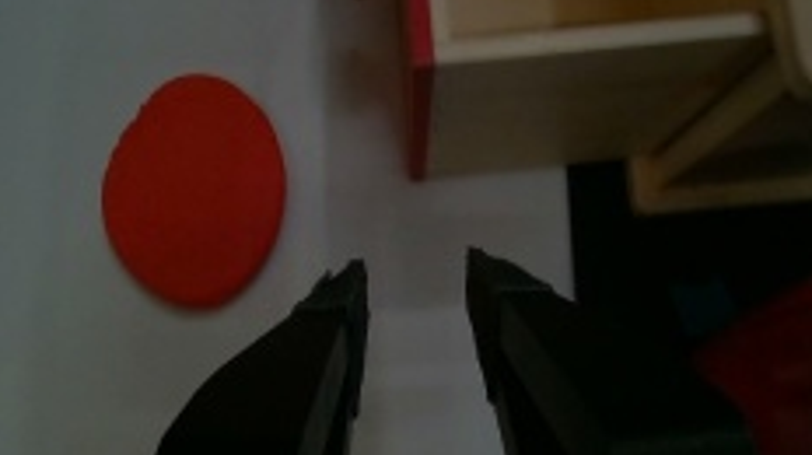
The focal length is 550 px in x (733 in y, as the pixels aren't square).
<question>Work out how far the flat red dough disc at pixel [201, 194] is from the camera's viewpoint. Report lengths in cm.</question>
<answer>about 20.7 centimeters</answer>
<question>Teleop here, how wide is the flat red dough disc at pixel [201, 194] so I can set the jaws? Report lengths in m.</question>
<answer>about 0.067 meters</answer>
